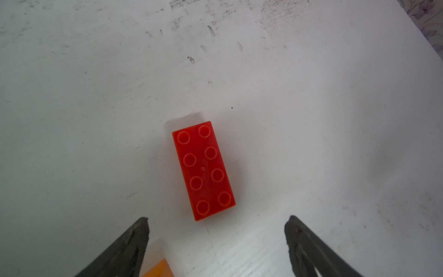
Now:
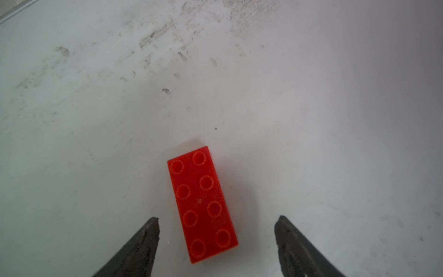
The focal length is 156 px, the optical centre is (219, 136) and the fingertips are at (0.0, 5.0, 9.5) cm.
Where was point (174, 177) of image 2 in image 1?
[181, 147]
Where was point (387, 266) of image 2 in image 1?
[339, 242]
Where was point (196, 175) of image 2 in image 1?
[202, 146]
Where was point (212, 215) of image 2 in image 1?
[216, 179]
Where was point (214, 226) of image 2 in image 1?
[218, 188]
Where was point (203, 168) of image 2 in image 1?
[208, 140]
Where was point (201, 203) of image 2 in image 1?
[206, 170]
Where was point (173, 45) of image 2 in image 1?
[204, 16]
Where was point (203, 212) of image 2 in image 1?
[208, 177]
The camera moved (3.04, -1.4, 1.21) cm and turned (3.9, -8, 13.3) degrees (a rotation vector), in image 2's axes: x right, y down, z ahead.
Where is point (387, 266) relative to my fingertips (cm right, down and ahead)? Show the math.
Same point in image 1: (339, 242)
Lens distortion: small
Without the rotation = (339, 242) rotated by (-3.9, 8, -13.3) degrees = (414, 236)
Shift in y = 236 - 266 = -30 px
Pixels from centre = 236 - 136 = 100 px
Depth = (focal length · move down - pixels from centre · move ahead) / shift = (156 · (-1.4) - 100 · 1.21) / (-30) = (-218.4 - 121) / (-30) = -339.4 / (-30) = 11.3 cm
Right of the camera ≈ 12.3 cm
Down from the camera ≈ 8.9 cm
Offset = (right, down, depth) - fingertips = (12.3, 8.9, 11.3) - (0.0, 5.0, 9.5) = (12.3, 3.9, 1.8) cm
Would closing now pinch that exact spot? no
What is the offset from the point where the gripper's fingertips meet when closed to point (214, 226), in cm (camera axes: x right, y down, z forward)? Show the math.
Same point in image 1: (218, 188)
Lens distortion: small
Without the rotation = (218, 188) rotated by (-3.9, 8, -13.3) degrees = (254, 197)
Shift in x = 254 - 214 = 40 px
Pixels from centre = 254 - 219 = 35 px
Depth = (focal length · move right - pixels from centre · move ahead) / shift = (156 · 3.04 - 35 · 1.21) / 40 = (474.24 - 42.35) / 40 = 431.89 / 40 = 10.8 cm
Right of the camera ≈ -0.3 cm
Down from the camera ≈ 5.8 cm
Offset = (right, down, depth) - fingertips = (-0.3, 5.8, 10.8) - (0.0, 5.0, 9.5) = (-0.3, 0.8, 1.3) cm
Would closing now pinch that exact spot? maybe
